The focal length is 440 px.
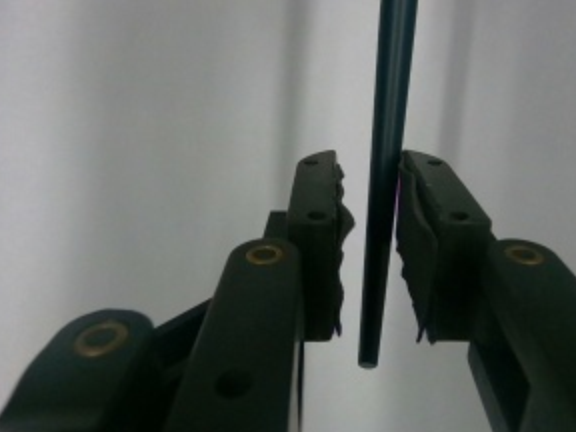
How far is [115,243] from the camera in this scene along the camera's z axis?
183 mm

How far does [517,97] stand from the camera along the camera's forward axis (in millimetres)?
171

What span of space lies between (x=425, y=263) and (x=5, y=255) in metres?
0.171

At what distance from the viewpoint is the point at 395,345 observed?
0.177 meters

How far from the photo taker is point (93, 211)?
183 millimetres

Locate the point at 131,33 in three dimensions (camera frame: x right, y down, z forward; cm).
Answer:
(-6.2, -7.4, 18.1)

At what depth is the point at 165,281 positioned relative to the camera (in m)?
0.182

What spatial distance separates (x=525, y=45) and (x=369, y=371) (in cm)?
15.2

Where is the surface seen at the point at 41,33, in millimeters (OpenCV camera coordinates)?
(-98, -73, 183)

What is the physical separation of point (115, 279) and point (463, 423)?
155 mm

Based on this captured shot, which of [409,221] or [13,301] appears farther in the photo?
[13,301]

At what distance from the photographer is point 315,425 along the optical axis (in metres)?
0.179

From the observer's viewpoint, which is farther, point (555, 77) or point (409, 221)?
point (555, 77)

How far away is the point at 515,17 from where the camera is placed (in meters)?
0.171

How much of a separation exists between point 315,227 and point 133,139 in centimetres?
12.4

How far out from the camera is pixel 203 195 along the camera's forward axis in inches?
7.10

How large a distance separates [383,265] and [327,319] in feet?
0.088

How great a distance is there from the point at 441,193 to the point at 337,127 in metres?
0.096

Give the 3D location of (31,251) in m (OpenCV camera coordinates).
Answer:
(-0.101, 0.014, 0.185)

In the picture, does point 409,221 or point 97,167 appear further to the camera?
point 97,167

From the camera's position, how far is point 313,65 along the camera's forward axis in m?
0.177
